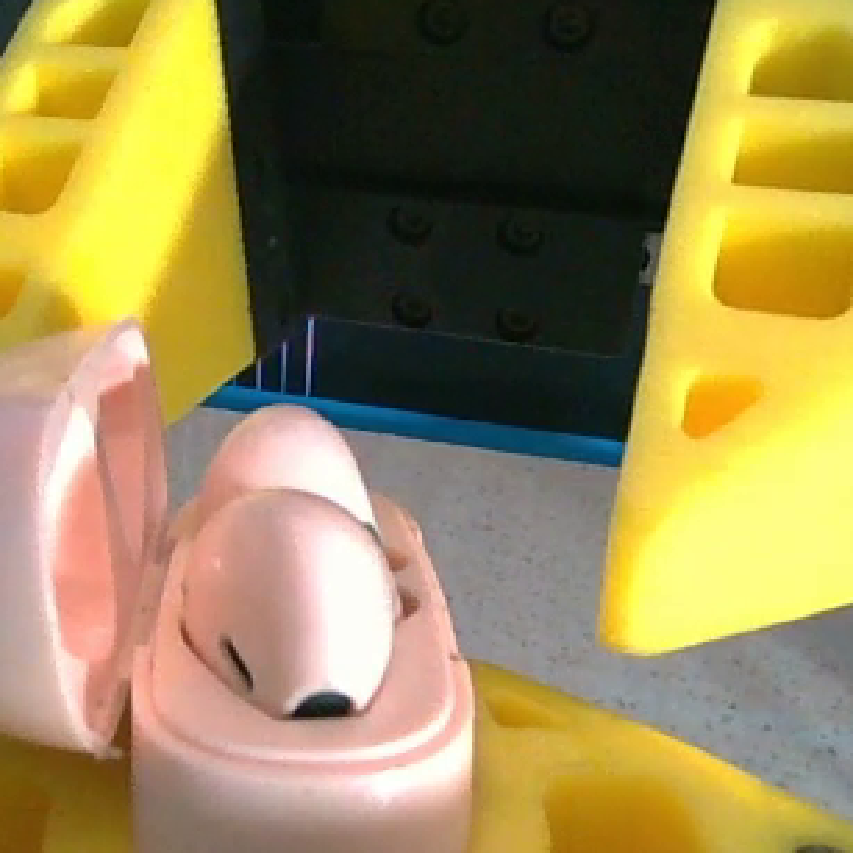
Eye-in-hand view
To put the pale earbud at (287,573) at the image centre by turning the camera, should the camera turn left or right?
Left.
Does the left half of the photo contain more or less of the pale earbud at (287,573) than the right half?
More.
